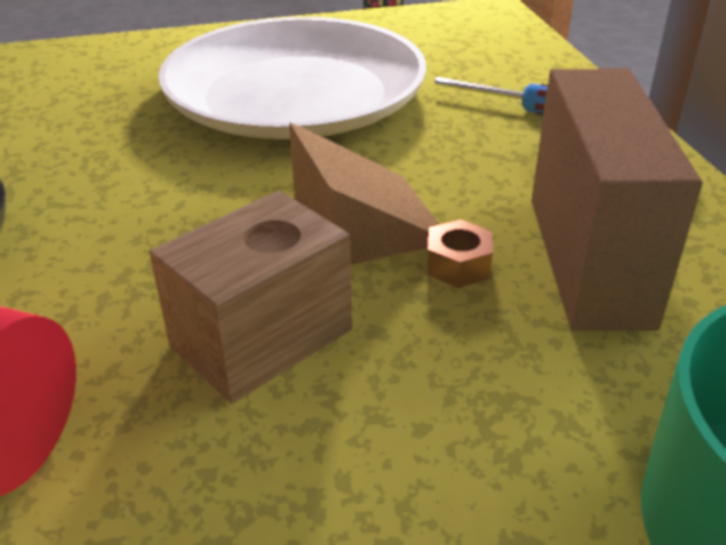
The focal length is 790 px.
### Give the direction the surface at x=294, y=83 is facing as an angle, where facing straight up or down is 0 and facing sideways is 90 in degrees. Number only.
0

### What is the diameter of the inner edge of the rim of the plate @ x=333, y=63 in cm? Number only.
17.9

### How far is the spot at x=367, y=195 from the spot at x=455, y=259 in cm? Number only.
5.8

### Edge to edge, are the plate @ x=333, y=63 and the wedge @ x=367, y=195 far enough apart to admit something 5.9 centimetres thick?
nope

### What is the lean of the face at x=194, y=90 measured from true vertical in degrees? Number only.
67

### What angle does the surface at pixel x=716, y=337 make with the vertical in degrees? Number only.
0

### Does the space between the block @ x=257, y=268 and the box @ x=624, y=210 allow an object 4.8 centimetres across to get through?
yep

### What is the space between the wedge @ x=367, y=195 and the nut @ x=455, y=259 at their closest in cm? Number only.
0.4

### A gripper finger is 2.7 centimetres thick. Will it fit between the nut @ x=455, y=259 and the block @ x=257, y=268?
yep

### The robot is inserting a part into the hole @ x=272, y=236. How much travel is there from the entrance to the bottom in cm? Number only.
0.6

